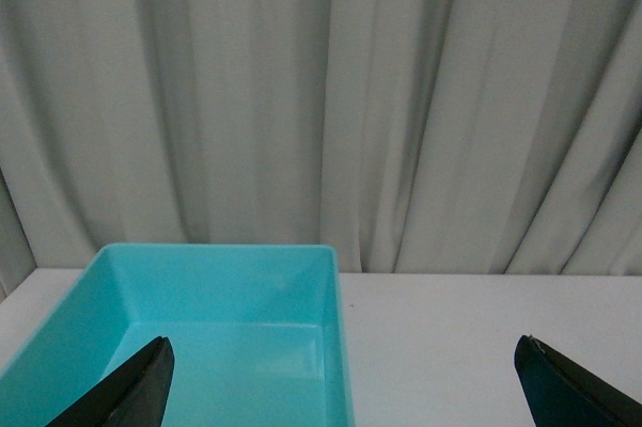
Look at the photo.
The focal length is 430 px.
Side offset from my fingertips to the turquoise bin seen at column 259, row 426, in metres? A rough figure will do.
left: 0.04
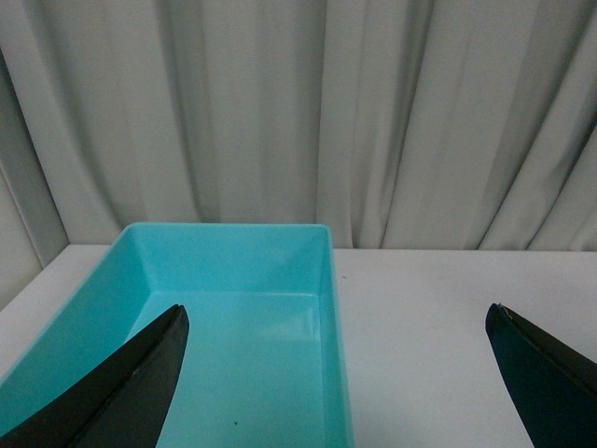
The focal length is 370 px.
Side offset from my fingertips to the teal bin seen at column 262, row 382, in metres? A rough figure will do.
left: 0.04
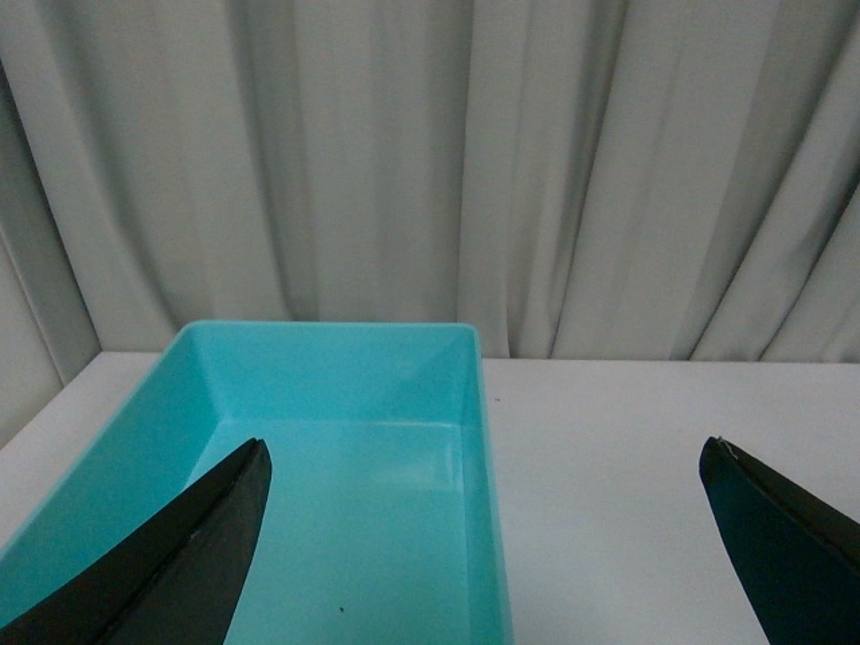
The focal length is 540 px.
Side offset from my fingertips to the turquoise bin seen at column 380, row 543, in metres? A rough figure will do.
left: 0.04
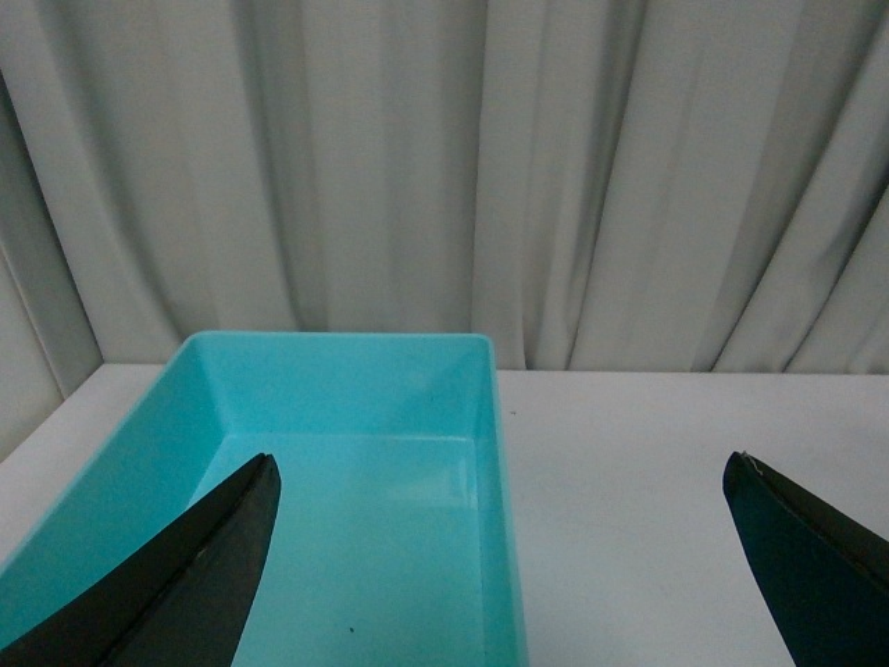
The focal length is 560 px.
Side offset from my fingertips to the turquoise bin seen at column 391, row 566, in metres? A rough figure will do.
left: 0.04
